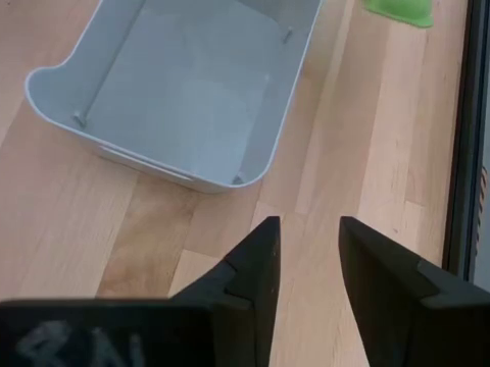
Q: How far in front of the end effector tip, along its axis, is the pale grey-blue translucent plastic basket @ (74, 92)?
A: 13.4 cm
B: 28.7 cm
A: A
Q: What lateral and vertical jog brings the TCP onto the line toward the pale grey-blue translucent plastic basket @ (74, 92)?
A: 14.9 cm to the right, 3.5 cm up
B: 14.9 cm to the left, 3.5 cm up
C: 14.9 cm to the right, 3.5 cm down
D: 14.9 cm to the left, 3.5 cm down
A: B
